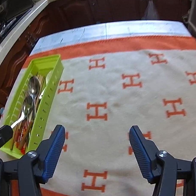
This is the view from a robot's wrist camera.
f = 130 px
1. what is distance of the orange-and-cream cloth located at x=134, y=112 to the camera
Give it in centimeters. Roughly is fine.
Roughly 27 centimeters from the viewpoint.
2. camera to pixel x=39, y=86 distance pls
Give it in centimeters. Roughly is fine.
Depth: 37 centimeters.
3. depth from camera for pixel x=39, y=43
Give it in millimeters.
It's 550 millimeters away.
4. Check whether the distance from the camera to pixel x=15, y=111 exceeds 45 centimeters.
no
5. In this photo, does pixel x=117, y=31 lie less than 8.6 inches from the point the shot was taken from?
no
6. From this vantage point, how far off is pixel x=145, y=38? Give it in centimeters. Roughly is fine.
39 centimeters.
